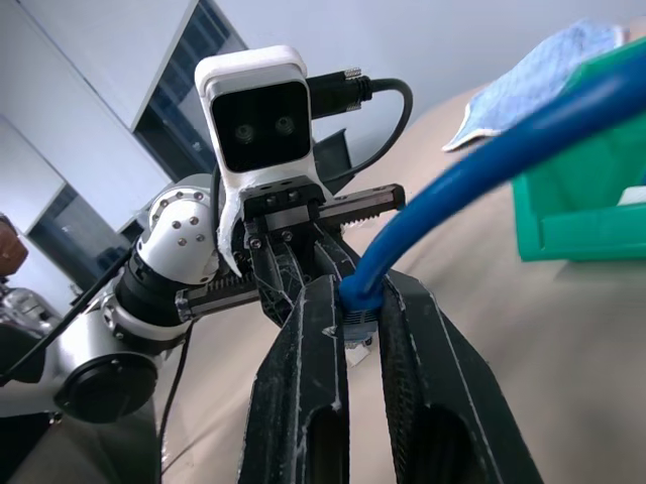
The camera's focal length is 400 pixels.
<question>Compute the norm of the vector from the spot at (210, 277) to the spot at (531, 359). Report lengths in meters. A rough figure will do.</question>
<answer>0.20 m</answer>
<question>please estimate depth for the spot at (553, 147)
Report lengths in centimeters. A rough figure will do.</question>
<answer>5 cm</answer>
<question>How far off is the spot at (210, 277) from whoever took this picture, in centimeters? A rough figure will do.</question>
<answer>28 cm</answer>
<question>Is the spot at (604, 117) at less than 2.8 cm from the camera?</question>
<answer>No</answer>
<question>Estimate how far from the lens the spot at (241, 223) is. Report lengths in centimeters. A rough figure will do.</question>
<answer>19 cm</answer>
